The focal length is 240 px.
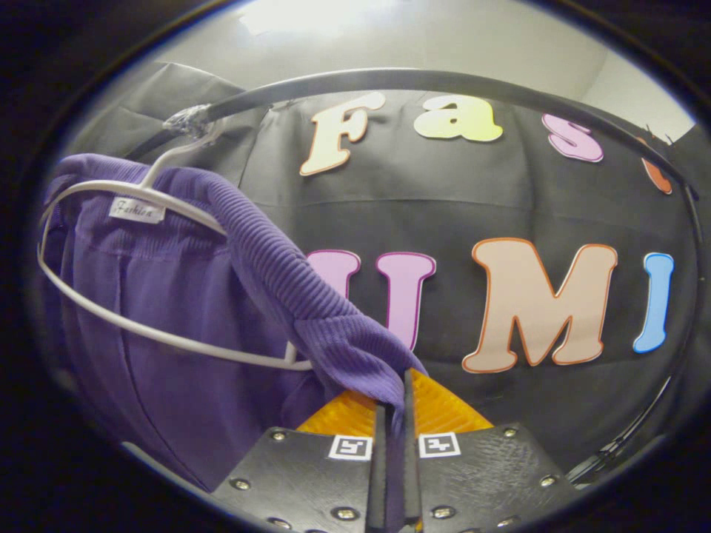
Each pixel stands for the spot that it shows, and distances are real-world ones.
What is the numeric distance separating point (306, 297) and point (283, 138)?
2.739 ft

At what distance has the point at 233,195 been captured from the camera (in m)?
0.120

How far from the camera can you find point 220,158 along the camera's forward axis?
1.974 feet

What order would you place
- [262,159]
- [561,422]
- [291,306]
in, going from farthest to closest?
[262,159] > [561,422] > [291,306]

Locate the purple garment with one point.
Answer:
(177,326)

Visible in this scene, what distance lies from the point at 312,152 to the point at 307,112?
12.12 inches

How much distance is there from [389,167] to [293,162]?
12.57 inches

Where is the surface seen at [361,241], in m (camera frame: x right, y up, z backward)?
(0.013, 0.059, -0.496)

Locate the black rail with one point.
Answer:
(435, 78)

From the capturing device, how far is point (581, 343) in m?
0.290

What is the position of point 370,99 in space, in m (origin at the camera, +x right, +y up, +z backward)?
(0.020, 0.632, -0.604)

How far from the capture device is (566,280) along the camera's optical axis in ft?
1.065

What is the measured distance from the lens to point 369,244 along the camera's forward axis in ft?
1.603

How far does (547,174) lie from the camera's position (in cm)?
37.6

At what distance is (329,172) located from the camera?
22.76 inches

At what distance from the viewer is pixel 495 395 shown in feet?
1.130

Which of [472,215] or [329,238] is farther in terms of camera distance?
[329,238]

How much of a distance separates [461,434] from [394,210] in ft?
1.552

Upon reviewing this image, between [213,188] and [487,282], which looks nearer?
[213,188]
